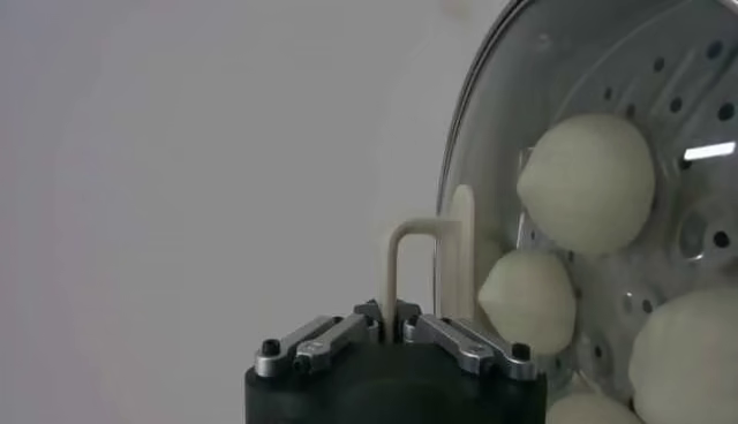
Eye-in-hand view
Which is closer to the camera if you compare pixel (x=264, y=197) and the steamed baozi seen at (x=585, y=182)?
The steamed baozi seen at (x=585, y=182).

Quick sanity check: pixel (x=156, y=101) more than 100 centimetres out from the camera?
No.

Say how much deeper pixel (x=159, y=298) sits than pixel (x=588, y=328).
27.1 centimetres.

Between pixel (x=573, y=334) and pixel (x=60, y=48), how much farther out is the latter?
22.0 centimetres.

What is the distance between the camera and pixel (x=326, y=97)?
50.3 centimetres.

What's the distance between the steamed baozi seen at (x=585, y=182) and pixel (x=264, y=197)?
41.1 centimetres.

